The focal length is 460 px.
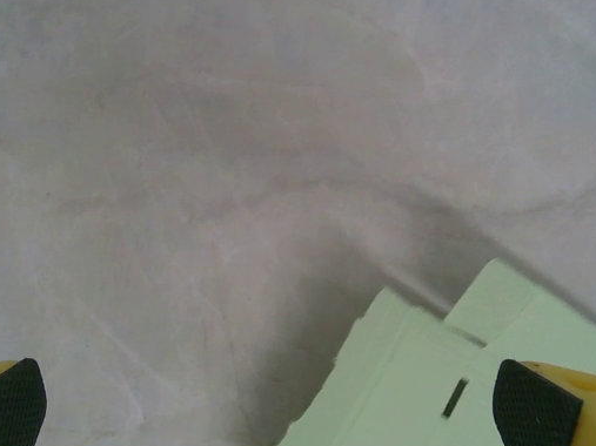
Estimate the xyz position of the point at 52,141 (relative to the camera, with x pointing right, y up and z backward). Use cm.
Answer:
(-9.6, 3.2, -17.3)

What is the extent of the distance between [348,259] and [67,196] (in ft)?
0.409

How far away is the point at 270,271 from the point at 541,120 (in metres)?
0.181

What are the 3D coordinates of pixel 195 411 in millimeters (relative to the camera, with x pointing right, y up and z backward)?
(-42, -78, -188)

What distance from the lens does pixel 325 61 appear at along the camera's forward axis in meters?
0.219

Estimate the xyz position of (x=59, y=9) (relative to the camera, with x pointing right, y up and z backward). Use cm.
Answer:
(-9.6, 8.6, -17.5)

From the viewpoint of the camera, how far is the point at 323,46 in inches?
8.63

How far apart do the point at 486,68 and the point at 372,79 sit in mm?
73

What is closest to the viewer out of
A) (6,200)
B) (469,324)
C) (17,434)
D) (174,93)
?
(17,434)

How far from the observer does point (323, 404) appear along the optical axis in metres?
0.201

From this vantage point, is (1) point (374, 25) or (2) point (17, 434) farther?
(1) point (374, 25)

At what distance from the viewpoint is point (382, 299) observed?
202 millimetres

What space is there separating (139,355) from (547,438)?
0.146m

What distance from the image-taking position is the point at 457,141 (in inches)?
9.67

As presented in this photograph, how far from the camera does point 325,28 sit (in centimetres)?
22.0

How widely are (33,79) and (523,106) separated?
24.7cm

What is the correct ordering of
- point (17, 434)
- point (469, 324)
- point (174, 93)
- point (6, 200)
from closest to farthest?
point (17, 434) → point (6, 200) → point (174, 93) → point (469, 324)

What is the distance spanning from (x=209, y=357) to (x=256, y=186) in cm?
7.6

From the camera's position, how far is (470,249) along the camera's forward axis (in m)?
0.245

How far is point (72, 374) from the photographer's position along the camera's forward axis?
17.1cm

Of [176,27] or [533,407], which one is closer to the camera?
[533,407]

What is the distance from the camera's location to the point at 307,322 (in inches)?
8.22

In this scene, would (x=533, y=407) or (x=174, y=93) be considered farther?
(x=174, y=93)
